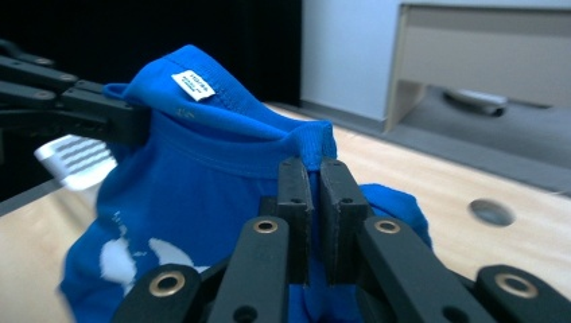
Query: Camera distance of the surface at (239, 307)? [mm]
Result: around 47 millimetres
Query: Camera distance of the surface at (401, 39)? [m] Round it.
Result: around 1.35 metres
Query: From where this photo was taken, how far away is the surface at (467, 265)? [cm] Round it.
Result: around 31 centimetres
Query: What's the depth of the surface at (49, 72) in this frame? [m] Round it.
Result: around 0.16 metres
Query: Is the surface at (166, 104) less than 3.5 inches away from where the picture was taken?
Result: no
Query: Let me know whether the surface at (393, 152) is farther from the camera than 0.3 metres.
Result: yes
